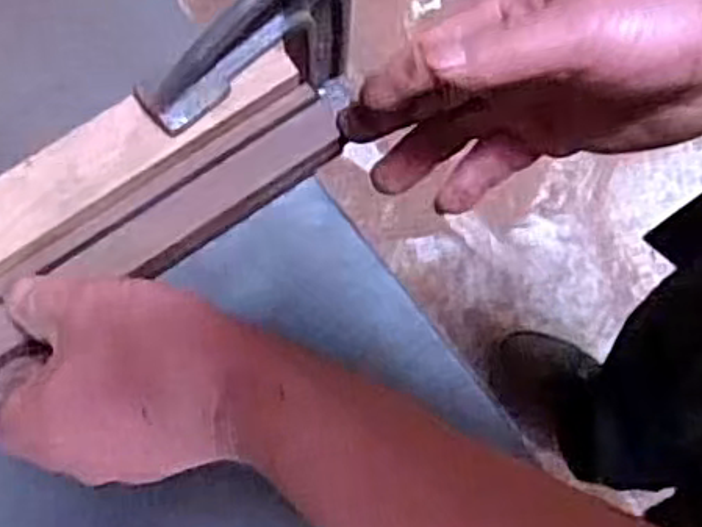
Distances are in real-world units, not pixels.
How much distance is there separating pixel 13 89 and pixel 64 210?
0.307 ft

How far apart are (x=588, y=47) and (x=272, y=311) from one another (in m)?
0.19

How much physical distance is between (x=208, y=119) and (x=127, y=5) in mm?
103

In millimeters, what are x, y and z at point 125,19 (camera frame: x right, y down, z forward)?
(-110, -119, 459)

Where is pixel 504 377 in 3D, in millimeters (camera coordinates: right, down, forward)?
(192, 142, 1221)

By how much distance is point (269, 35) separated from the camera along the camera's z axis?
0.41 m

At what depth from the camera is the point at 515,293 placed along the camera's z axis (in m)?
1.26

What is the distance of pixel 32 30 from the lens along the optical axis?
46.2 centimetres

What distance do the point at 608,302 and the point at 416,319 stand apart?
874mm

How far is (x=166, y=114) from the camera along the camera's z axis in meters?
0.40

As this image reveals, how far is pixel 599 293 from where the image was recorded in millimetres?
1266

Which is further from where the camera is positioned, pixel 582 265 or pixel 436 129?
pixel 582 265

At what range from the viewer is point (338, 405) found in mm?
323

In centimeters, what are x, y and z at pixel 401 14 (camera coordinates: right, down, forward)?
(7.1, -35.4, 134.8)

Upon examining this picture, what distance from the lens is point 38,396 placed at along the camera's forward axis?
13.57 inches

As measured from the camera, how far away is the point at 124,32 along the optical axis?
17.97 inches

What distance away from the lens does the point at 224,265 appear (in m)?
0.44

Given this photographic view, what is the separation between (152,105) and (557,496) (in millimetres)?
223

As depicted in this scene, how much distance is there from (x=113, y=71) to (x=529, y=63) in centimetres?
21.4
